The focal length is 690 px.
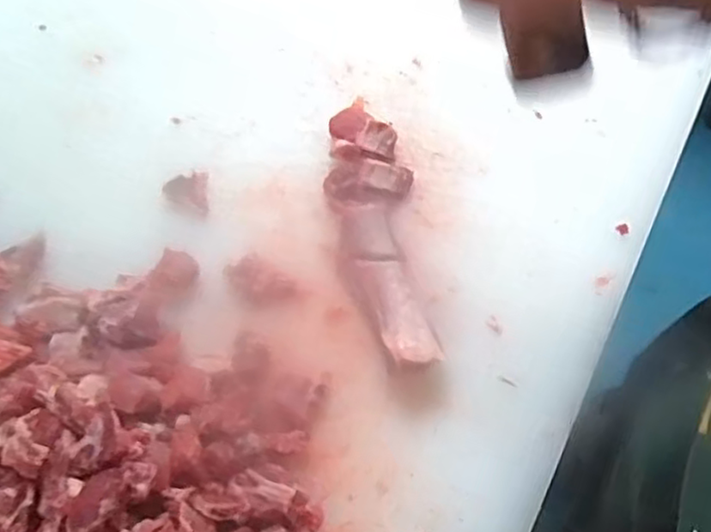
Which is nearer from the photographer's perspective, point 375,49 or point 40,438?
point 40,438

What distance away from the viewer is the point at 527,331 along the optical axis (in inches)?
20.69

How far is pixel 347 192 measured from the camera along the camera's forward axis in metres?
0.556

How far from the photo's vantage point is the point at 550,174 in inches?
22.99

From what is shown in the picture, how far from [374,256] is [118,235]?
0.687ft

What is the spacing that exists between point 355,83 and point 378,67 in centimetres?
2.6

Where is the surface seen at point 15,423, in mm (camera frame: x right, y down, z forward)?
(-213, 99, 430)

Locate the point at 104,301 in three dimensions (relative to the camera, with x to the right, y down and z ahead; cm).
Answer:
(-18.6, 2.6, 50.7)

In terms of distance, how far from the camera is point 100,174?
1.887 ft

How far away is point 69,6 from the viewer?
25.02 inches

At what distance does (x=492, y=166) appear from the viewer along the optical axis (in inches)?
23.09

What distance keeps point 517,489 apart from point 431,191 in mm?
240

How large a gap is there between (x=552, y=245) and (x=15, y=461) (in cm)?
41.7

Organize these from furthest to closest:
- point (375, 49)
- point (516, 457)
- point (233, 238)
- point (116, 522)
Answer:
point (375, 49) → point (233, 238) → point (516, 457) → point (116, 522)

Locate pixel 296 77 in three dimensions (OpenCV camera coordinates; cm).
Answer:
(-5.2, -16.7, 60.9)

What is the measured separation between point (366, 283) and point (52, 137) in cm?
30.2

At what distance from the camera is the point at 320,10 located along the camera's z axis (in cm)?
61.8

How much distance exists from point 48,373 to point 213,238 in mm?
157

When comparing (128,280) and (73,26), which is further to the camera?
(73,26)

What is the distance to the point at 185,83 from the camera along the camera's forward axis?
1.985ft

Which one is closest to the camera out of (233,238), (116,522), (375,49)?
(116,522)

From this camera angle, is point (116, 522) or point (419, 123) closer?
point (116, 522)

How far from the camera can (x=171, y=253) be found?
0.540 meters
